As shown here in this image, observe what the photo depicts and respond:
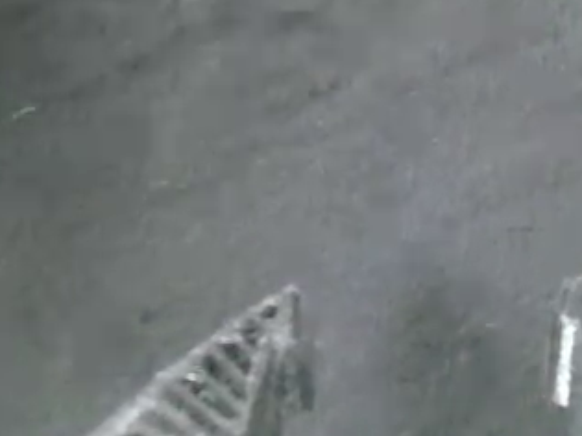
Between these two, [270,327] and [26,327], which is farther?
[26,327]

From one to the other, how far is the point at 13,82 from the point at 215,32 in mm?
38

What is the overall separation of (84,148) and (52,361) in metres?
0.04

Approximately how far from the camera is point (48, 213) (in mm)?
160

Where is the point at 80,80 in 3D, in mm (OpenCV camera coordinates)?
(-39, -26, 164)

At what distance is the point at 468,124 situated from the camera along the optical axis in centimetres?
15.7

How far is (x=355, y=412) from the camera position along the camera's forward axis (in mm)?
150

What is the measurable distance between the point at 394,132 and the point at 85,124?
0.06 m

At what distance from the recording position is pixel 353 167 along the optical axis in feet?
0.52

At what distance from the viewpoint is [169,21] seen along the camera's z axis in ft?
0.54

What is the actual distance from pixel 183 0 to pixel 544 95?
72mm

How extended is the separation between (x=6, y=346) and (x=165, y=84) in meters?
0.06

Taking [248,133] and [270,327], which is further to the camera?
[248,133]

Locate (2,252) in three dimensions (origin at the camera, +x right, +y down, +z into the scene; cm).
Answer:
(-5.2, 0.6, 16.0)

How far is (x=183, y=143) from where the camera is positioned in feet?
0.53

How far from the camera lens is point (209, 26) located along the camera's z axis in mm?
164

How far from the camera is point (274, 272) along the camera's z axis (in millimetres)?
155

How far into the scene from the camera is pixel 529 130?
15.6 cm

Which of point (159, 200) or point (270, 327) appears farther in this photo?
point (159, 200)

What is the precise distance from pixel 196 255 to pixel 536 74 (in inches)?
2.88

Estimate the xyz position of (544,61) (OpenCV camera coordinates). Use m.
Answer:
(0.049, -0.030, 0.158)
